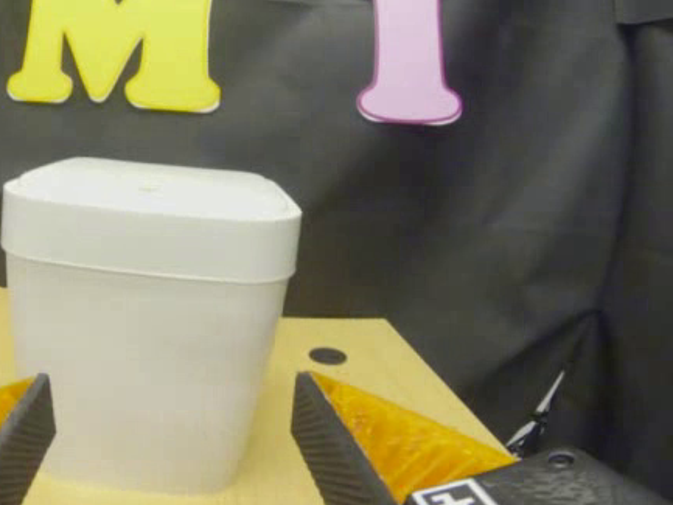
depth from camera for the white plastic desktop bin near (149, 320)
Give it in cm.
30.9
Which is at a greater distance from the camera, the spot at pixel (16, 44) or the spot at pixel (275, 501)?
spot at pixel (16, 44)
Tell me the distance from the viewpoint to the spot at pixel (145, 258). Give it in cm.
29.0
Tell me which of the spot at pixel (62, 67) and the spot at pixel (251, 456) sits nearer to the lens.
spot at pixel (251, 456)
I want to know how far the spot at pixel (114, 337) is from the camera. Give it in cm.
31.0
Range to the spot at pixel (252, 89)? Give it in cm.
70.8
